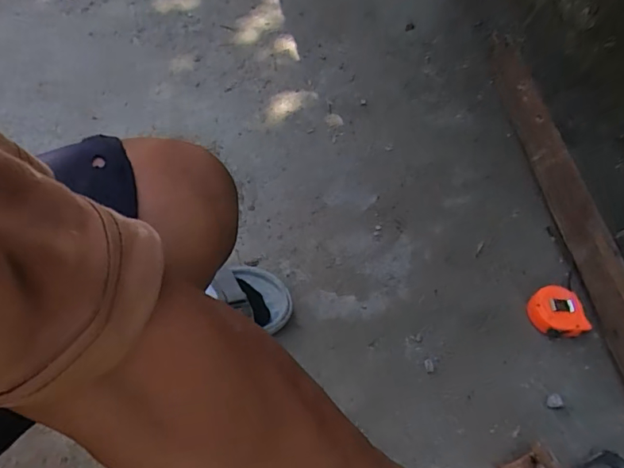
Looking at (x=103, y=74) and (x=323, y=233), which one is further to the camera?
(x=103, y=74)

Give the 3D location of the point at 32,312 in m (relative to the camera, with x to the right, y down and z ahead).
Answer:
(-0.083, 0.023, 0.146)

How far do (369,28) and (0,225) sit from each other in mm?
1009

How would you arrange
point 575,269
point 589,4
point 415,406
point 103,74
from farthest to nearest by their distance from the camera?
1. point 103,74
2. point 589,4
3. point 575,269
4. point 415,406

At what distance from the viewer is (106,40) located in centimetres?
96.0

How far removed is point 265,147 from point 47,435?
1.709ft

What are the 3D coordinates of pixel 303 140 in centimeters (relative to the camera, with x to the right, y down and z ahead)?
(-1.4, -16.2, 85.5)

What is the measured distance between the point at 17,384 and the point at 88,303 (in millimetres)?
35

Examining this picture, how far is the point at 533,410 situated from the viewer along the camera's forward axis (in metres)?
0.64

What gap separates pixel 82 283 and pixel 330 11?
100.8 centimetres

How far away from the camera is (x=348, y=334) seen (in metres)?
0.68

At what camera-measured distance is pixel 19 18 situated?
3.413 feet

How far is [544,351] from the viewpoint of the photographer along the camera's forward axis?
0.69m

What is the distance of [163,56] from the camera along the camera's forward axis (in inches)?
36.70

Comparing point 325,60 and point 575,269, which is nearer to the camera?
point 575,269

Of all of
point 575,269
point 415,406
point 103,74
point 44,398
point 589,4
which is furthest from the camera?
point 103,74

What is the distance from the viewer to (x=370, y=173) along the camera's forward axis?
0.82 meters

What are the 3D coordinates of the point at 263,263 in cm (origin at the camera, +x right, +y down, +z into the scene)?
(-7.1, 4.4, 73.2)

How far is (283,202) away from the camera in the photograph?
0.79 m

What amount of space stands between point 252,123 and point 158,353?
0.73 m

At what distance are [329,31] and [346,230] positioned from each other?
1.545 ft

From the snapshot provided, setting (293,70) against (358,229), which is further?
(293,70)

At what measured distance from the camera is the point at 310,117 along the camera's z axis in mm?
886
